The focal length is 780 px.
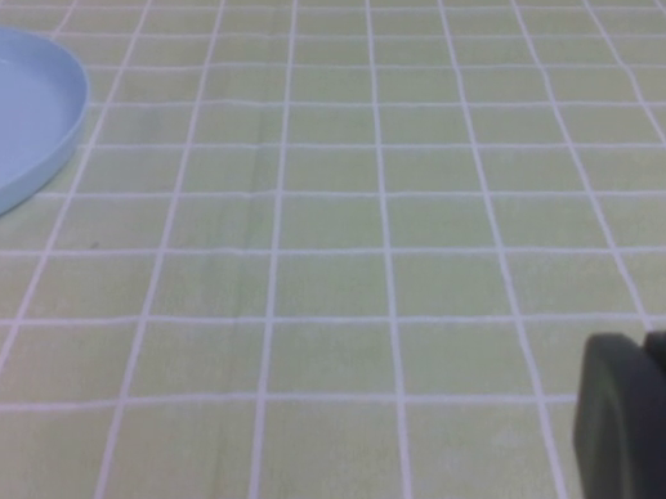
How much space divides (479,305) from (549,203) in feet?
0.255

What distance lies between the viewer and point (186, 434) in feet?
0.893

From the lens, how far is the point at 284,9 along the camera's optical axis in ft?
1.699

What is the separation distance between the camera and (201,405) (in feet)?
0.921

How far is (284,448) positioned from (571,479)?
3.78 inches

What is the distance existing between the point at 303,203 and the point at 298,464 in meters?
0.139

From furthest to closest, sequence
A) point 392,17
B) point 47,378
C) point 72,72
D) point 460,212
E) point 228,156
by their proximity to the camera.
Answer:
point 392,17
point 72,72
point 228,156
point 460,212
point 47,378

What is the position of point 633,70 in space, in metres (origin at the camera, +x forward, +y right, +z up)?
(0.454, 0.174, 0.104)

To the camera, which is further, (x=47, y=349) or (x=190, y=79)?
(x=190, y=79)

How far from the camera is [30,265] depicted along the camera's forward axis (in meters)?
0.336

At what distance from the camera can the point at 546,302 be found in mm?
317

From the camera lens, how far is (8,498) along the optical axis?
0.256 metres

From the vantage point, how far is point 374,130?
1.348 feet

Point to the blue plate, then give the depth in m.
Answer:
[14,117], 0.417 m

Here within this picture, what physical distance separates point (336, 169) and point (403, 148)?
39mm

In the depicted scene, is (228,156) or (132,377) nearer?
(132,377)

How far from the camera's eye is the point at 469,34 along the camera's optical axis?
491mm

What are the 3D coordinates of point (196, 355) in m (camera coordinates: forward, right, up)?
(0.298, -0.052, -0.040)
